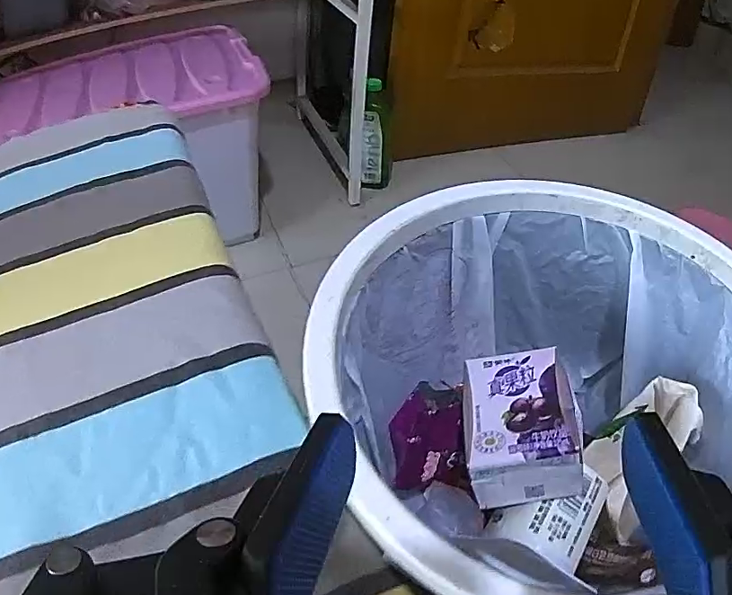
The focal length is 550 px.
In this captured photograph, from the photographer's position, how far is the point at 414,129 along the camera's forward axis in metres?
1.225

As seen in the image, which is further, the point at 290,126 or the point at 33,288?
the point at 290,126

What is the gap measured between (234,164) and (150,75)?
0.743ft

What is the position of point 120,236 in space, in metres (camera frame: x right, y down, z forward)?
(-0.130, -0.030, 0.268)

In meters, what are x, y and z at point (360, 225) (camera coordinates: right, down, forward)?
(-0.012, -0.144, 1.112)

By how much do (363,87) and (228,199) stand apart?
0.315m

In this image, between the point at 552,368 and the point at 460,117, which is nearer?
the point at 552,368

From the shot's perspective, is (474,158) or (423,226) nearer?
(423,226)

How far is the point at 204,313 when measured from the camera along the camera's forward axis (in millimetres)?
234

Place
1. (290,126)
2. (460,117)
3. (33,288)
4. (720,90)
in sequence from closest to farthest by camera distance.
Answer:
(33,288) → (460,117) → (290,126) → (720,90)

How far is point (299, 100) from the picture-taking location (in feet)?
4.481

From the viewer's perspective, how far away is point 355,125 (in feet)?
3.370

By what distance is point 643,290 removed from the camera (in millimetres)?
298

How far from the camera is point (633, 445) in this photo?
0.341 ft

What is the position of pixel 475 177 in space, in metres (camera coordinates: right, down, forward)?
(0.251, -0.280, 1.251)

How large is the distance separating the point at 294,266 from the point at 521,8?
2.469ft

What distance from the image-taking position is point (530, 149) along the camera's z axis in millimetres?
1365

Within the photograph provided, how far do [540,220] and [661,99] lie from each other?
185.7 cm

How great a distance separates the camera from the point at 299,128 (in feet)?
4.523

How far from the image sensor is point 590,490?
251 mm

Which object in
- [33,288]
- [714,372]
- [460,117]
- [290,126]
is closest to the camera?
[33,288]

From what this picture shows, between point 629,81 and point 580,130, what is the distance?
0.681 ft

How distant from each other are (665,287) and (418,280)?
0.147 metres
